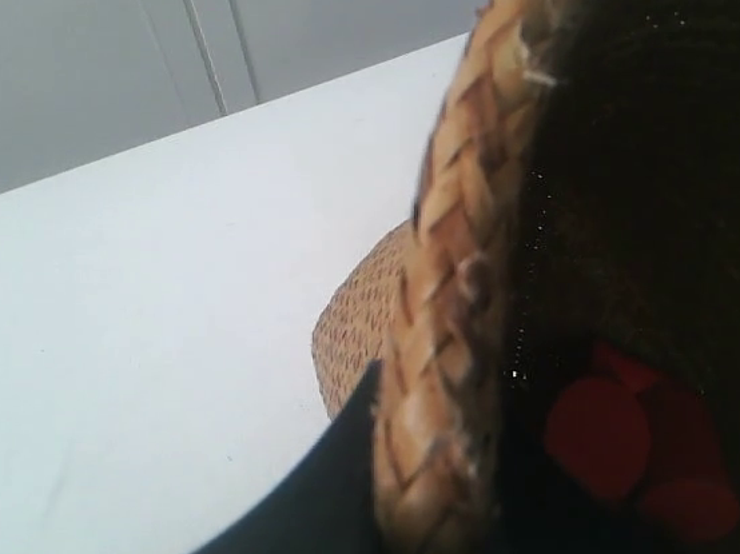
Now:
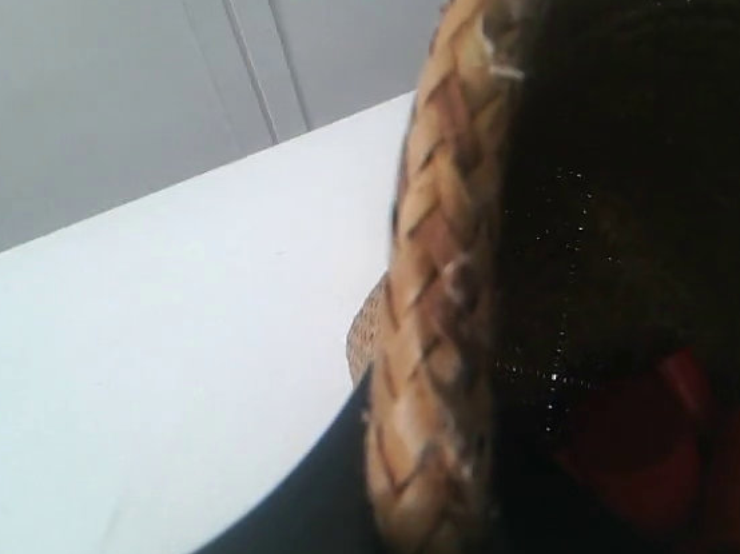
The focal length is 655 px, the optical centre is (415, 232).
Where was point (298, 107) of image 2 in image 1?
[248, 78]
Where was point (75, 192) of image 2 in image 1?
[11, 159]
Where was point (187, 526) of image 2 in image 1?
[132, 495]
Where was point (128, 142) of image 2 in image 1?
[69, 108]
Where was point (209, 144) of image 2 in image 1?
[154, 114]
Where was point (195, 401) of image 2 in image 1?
[140, 372]
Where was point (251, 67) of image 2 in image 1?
[200, 36]
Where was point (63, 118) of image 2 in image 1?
[0, 81]
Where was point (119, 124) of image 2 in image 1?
[60, 90]
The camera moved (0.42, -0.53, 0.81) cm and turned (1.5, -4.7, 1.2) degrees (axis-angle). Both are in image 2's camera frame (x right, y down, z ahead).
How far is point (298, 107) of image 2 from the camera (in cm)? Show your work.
Same point in image 1: (248, 78)
Lens distortion: small
Corrected for the turn = (248, 78) rotated by (-1.5, 4.7, -1.2) degrees = (302, 101)
Parallax in y = 101 - 107 = -6 px, too small to triangulate
Depth: about 71.4 cm
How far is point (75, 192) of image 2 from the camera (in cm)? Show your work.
Same point in image 1: (11, 159)
Lens distortion: small
Corrected for the turn = (11, 159) rotated by (-1.5, 4.7, -1.2) degrees = (81, 187)
Parallax in x = 81 - 75 = 6 px, too small to triangulate
Depth: about 65.1 cm
